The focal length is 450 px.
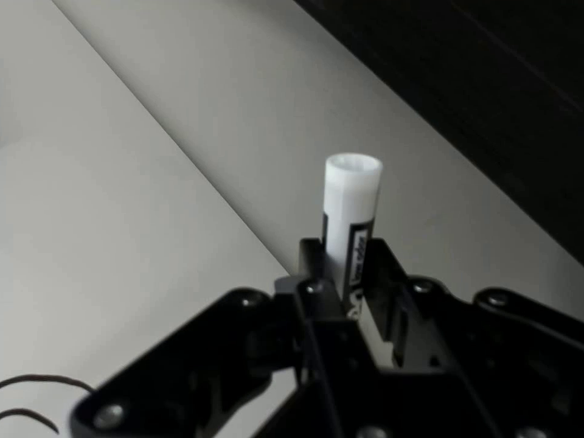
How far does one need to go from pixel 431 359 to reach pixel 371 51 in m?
1.24

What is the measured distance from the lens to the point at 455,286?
0.66 metres

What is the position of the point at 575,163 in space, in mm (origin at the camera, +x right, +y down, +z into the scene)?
(635, -124, 1054)

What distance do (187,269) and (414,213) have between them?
46.3 cm

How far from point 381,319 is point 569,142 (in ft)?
3.62

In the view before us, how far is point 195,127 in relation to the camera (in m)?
0.56

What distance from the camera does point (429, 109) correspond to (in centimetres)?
118.6

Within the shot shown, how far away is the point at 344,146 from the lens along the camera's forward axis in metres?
0.78

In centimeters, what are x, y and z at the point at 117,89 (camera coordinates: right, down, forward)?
(-20.3, -15.0, 50.6)

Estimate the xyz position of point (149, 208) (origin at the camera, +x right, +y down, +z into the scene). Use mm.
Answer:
(-135, -10, 414)

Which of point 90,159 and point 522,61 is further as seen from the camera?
point 522,61

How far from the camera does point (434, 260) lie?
0.67 m

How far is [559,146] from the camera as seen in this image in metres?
1.06

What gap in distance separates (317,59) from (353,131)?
26.2 centimetres

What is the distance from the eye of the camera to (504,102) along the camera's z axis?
3.598 ft

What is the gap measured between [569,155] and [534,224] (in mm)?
172

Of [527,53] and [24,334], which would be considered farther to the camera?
[527,53]

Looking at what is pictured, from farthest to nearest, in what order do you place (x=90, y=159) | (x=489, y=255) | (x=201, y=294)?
(x=489, y=255) → (x=90, y=159) → (x=201, y=294)

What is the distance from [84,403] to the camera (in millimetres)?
83

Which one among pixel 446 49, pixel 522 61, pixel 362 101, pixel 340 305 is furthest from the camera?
pixel 446 49

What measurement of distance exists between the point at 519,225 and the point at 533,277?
7.46 inches

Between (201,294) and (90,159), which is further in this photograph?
(90,159)

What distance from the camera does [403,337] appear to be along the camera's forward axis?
0.13 meters
